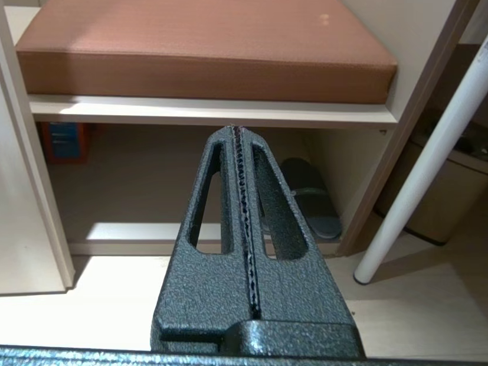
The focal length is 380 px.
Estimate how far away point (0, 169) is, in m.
0.610
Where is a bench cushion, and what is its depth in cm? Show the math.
Pixel: (132, 35)
Endpoints: (24, 32), (379, 43)
Apparent span = sqrt((379 - 24)^2 + (43 - 32)^2) = 355 px
Physical span: about 66.5 cm
Distance from the camera = focal length * physical span / apparent span = 380 * 66.5 / 355 = 71.2 cm
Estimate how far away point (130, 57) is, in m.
0.651
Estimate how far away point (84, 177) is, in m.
1.037
